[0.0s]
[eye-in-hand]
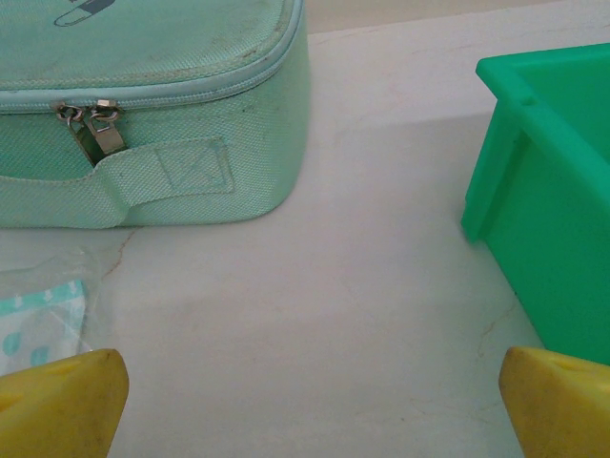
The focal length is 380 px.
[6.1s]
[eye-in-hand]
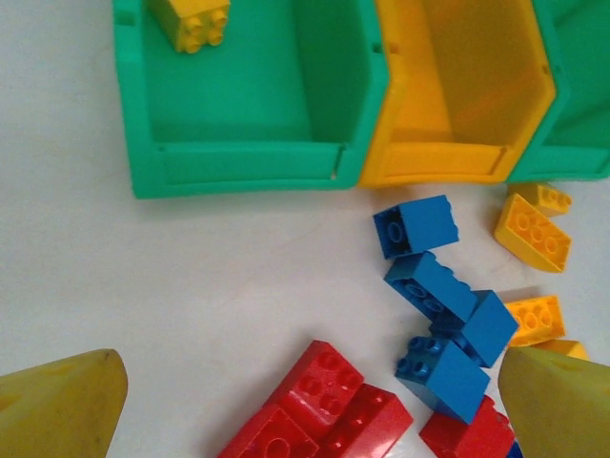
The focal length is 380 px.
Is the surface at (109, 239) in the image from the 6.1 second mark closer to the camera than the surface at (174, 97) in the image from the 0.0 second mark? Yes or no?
No

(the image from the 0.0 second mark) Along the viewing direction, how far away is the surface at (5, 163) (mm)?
Around 178 millimeters

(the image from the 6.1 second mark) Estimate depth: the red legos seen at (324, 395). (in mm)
Around 200 millimeters

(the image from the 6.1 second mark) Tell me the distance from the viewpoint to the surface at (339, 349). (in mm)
Around 229 millimeters

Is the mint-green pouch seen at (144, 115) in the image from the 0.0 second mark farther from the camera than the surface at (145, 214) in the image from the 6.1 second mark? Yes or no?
No

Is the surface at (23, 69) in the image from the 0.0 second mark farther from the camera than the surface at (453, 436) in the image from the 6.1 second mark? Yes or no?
No

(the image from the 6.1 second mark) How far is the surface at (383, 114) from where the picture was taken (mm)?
Around 193 millimeters

